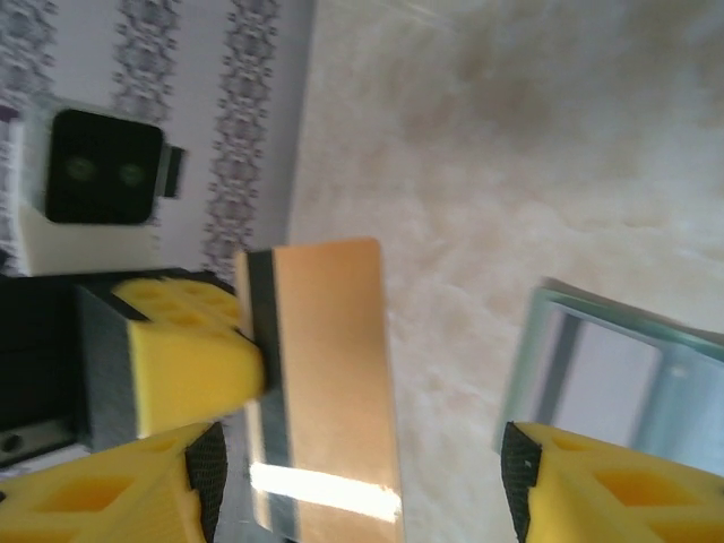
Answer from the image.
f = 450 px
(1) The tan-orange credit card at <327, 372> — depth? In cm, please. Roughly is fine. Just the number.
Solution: 12
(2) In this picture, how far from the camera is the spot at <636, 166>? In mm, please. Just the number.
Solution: 212
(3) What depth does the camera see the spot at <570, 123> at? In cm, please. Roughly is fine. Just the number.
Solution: 25
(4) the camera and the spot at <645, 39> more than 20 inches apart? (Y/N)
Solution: N
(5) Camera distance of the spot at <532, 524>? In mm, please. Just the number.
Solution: 79
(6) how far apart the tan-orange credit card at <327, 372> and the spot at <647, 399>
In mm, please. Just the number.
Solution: 154
